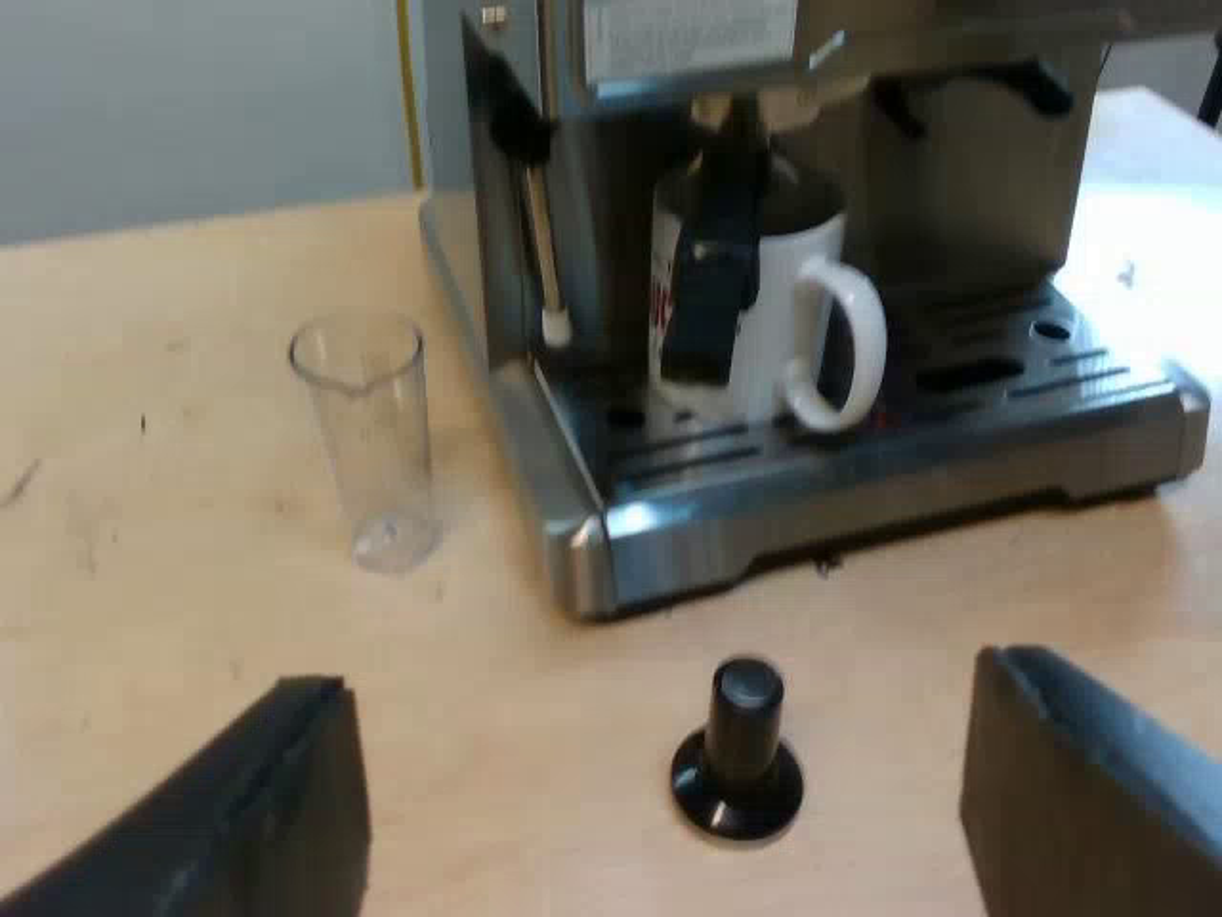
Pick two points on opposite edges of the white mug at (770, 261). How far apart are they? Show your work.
Physical size ≈ 11.2 cm
Edge pixels: (765, 420), (774, 157)
Apparent size = √((774 - 765)² + (420 - 157)²) = 263 px
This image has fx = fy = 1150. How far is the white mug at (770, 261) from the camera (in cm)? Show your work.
Distance = focal length · physical size / apparent size = 1150 · 11.2 / 263 = 49.0 cm
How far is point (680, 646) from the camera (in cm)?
48.7
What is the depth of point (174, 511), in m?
0.542
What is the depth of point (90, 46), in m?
1.013
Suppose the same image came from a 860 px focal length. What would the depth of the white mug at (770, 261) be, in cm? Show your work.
Distance = focal length · physical size / apparent size = 860 · 11.2 / 263 = 36.6 cm
